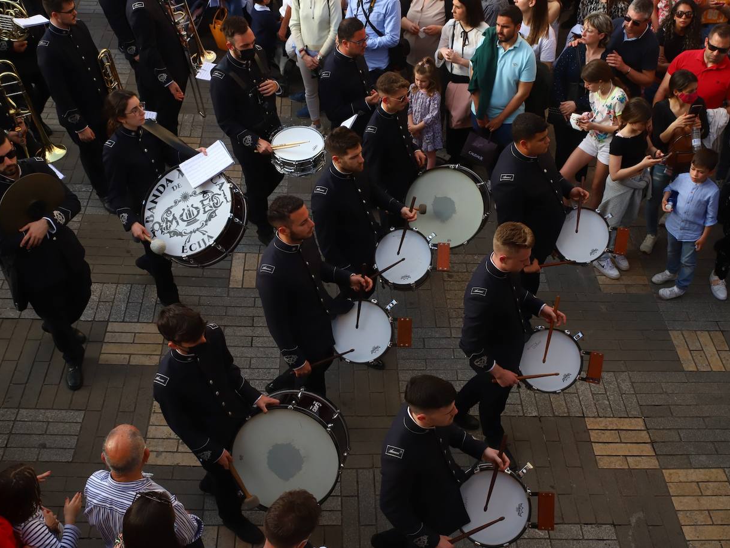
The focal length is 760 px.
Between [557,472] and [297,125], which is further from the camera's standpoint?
[297,125]

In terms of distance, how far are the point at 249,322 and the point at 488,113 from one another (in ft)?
10.4

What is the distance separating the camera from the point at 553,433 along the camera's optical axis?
582 cm

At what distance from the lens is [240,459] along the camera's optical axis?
4.54 m

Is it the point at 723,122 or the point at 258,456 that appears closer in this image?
the point at 258,456

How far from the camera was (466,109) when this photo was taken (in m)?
7.82

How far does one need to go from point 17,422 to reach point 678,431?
5.09m

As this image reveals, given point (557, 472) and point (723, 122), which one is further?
point (723, 122)

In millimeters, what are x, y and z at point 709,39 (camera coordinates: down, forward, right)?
(-2215, 7106, 3264)

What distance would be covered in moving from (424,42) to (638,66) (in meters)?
2.35

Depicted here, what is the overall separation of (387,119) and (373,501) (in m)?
3.08

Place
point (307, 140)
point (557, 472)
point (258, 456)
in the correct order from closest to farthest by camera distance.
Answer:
point (258, 456) < point (557, 472) < point (307, 140)

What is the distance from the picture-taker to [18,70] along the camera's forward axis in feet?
26.1

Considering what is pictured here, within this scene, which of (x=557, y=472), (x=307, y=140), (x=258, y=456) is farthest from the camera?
(x=307, y=140)

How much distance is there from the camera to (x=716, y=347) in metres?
6.55

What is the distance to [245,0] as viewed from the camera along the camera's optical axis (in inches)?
383

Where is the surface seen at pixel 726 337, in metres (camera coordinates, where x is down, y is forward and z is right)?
(0.56, 6.65, 3.20)

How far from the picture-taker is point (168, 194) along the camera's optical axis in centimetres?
590

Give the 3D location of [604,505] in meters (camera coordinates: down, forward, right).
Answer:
(1.64, 5.32, 1.69)

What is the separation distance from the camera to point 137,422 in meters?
5.84

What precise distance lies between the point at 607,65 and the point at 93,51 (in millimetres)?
4890

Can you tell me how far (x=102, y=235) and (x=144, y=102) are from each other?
5.05 feet

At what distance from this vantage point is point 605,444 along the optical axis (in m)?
5.74
